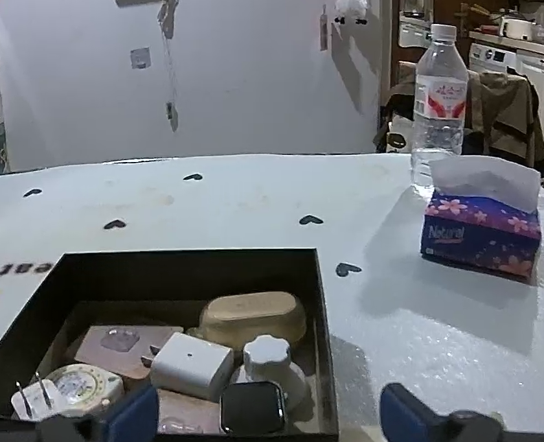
Q1. What's the extra depth of the table located at (489,340) beyond pixel (371,420)?
A1. The camera's distance to the table located at (489,340) is greater than its distance to pixel (371,420) by 6.3cm.

Q2. distance from camera to pixel (85,152)?
A2. The distance from the camera to pixel (85,152) is 134.0cm.

Q3. Guess how far the tissue box is from the lens.
A3. The image puts the tissue box at a depth of 41.9cm.

Q4. Please identify which of pixel (420,345) and pixel (327,161) is nearest the camera.
A4. In this photo, of pixel (420,345) and pixel (327,161), the one closer to the camera is pixel (420,345).

Q5. how far away is the white charger located at (192,363) from the camera in this shot
A5. Measured from the camera, the white charger located at (192,363) is 28.7cm away.

Q6. Depth comparison between pixel (252,431) and the black open box located at (29,315): which is farther?
A6. Comparing how far pixel (252,431) and the black open box located at (29,315) are from the camera, the farther is the black open box located at (29,315).

